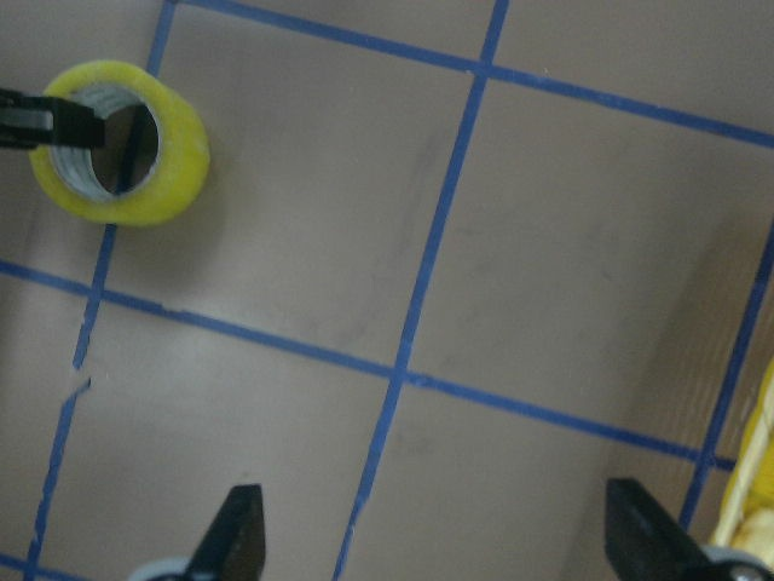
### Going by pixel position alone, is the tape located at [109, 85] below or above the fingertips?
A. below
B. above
B. above

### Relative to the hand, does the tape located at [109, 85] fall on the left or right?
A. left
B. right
A. left

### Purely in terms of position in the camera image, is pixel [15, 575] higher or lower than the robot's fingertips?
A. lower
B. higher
A. lower

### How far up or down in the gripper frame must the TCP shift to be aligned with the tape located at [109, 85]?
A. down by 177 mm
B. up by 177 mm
B. up by 177 mm

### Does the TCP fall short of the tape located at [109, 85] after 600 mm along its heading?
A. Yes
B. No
B. No

